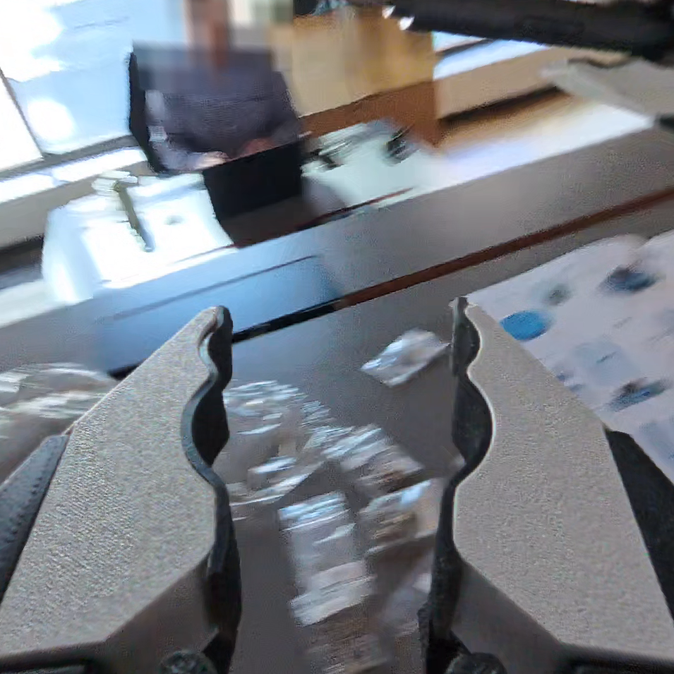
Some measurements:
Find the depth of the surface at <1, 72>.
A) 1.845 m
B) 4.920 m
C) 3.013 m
C
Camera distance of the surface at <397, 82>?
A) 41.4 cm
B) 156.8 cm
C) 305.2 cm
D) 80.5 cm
C
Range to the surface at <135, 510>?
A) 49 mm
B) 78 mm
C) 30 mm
B
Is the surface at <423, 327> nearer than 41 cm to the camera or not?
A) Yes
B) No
B
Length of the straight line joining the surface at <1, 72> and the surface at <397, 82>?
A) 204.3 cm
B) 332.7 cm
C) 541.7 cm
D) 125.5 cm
A
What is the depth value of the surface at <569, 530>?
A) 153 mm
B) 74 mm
B
